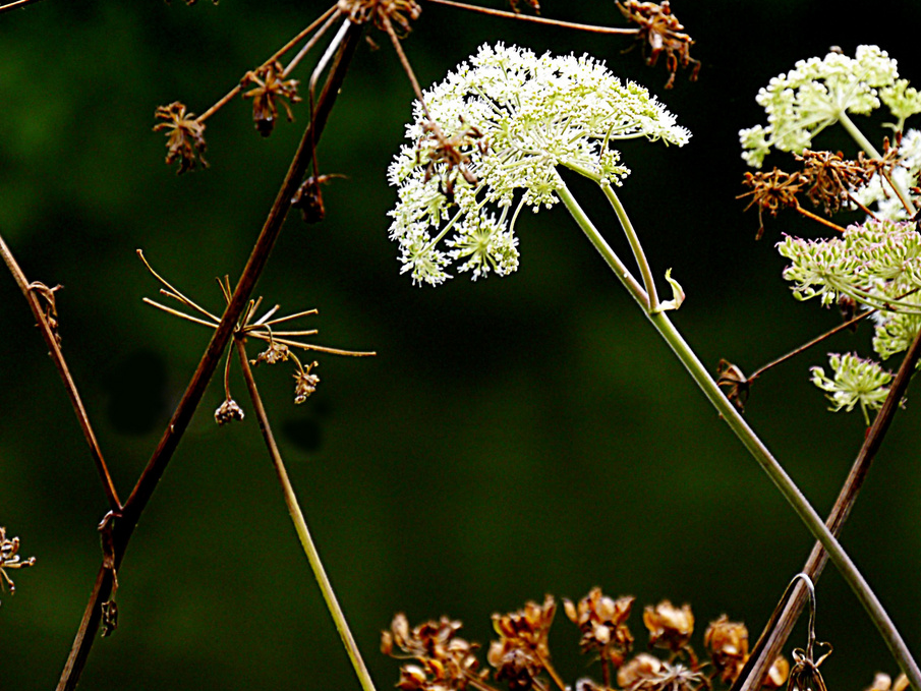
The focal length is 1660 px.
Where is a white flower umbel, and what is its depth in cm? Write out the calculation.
Position in the image: (508, 153)
Opposite edges: (393, 235), (614, 77)
Span in pixels = sqrt((614 - 393)^2 + (235 - 77)^2) = 272 px
Physical span ≈ 7.9 cm
Distance from the camera = focal length * physical span / span in pixels = 1660 * 7.9 / 272 = 48.2 cm
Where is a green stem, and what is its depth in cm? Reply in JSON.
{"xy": [760, 456], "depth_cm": 48.9}
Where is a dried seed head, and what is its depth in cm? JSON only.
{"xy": [659, 37], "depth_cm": 42.6}
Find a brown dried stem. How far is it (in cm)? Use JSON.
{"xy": [44, 330], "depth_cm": 44.2}
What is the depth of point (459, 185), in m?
0.48
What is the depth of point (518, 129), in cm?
47.9
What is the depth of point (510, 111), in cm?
48.9
